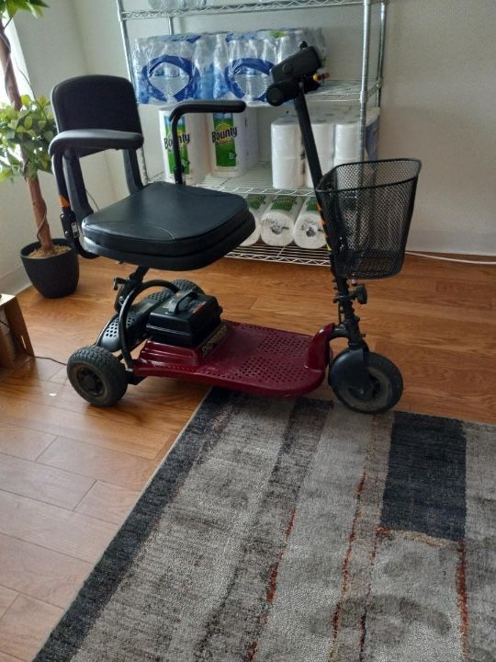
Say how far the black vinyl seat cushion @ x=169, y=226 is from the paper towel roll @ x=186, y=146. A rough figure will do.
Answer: Roughly 1.0 m.
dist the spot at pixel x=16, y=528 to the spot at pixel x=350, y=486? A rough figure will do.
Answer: Roughly 0.8 m.
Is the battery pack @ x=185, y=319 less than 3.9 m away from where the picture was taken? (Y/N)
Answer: Y.
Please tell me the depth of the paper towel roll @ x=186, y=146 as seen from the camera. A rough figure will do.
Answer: Roughly 3.0 m.
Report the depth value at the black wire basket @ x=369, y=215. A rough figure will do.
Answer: Roughly 2.0 m.
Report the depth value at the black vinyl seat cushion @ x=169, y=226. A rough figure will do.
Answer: Roughly 2.1 m.
